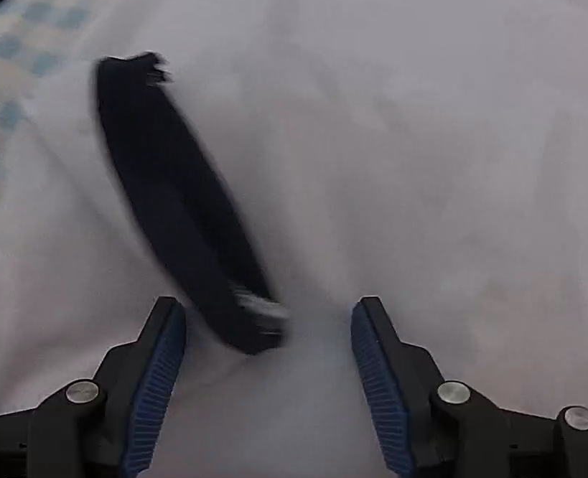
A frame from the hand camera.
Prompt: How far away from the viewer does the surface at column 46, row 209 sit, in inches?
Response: Roughly 4.9 in.

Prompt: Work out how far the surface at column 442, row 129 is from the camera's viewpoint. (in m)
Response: Roughly 0.137 m.

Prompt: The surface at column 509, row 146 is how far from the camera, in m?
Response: Roughly 0.134 m.

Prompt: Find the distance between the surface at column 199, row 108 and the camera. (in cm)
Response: Roughly 13.5 cm.

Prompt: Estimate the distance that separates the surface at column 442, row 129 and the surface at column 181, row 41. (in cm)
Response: Roughly 10.2 cm.

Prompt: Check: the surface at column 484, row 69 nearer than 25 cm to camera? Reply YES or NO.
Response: YES.

